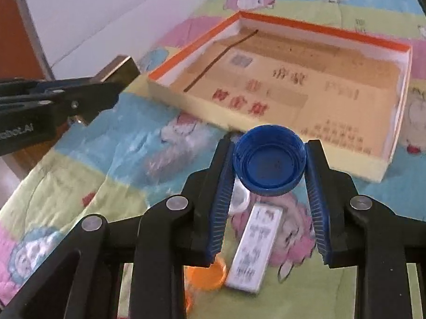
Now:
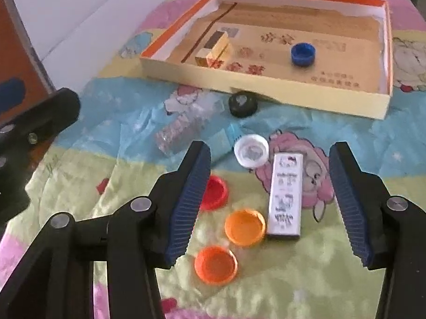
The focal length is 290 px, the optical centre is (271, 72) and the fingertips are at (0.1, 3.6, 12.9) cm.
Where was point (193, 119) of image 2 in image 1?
[183, 152]
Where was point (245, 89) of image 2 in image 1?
[241, 129]
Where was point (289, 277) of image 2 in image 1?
out of view
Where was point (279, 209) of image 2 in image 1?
[243, 262]
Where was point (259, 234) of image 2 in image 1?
[218, 282]
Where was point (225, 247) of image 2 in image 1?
[185, 286]
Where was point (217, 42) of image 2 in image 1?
[228, 71]
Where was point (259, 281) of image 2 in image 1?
out of view
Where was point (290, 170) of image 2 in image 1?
[264, 225]
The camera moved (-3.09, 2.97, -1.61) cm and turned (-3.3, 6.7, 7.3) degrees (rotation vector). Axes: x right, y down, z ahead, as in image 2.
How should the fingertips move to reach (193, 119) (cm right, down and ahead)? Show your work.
Same point in image 1: (183, 152)
Lens distortion: too large to triangulate
Depth by eye ≈ 27.5 cm
Right of the camera ≈ -7.6 cm
Down from the camera ≈ 4.6 cm
From the fingertips = (right, down, depth) − fingertips = (-7.6, 4.6, 27.5) − (0.1, 3.6, 12.9) = (-7.7, 1.0, 14.6) cm
Between the fingers? no
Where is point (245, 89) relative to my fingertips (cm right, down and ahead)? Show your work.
Same point in image 1: (241, 129)
Lens distortion: small
Corrected for the turn = (241, 129) rotated by (3.3, -6.7, -7.3) degrees = (213, 118)
Shift in x = 213 − 245 = -32 px
Pixels from centre = 213 − 271 = -58 px
Depth = (focal length × move right − pixels from centre × move ahead) ÷ shift = (290 × (-3.09) − (-58) × (-1.61)) ÷ (-32) = (-896.1 − 93.38) ÷ (-32) = -989.48 ÷ (-32) = 30.9 cm
Right of the camera = (x − centre x) × depth ÷ focal length = (245 − 271) × 30.9 ÷ 290 = -2.8 cm
Down from the camera = (y − centre y) × depth ÷ focal length = (89 − 72) × 30.9 ÷ 290 = 1.8 cm
From the fingertips = (right, down, depth) − fingertips = (-2.8, 1.8, 30.9) − (0.1, 3.6, 12.9) = (-2.9, -1.8, 18.0) cm
Between the fingers? no
